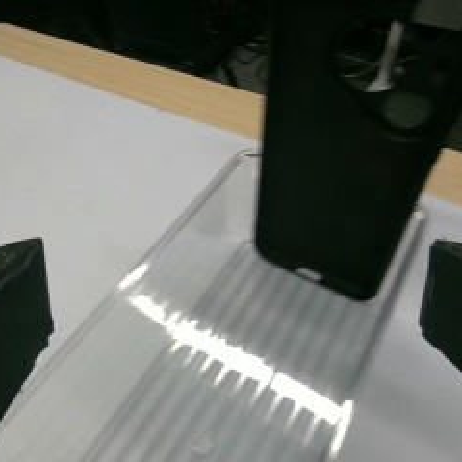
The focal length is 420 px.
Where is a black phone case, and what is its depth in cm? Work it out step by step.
Pixel: (349, 154)
Edges: (271, 80), (438, 154)
Size in pixels = sqrt((438 - 271)**2 + (154 - 80)**2) = 183 px
Real size ~ 7.7 cm
Distance = focal length * real size / size in pixels = 420 * 7.7 / 183 = 17.7 cm
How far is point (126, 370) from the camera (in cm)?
20.5
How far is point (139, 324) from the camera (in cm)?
19.8
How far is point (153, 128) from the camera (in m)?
0.379
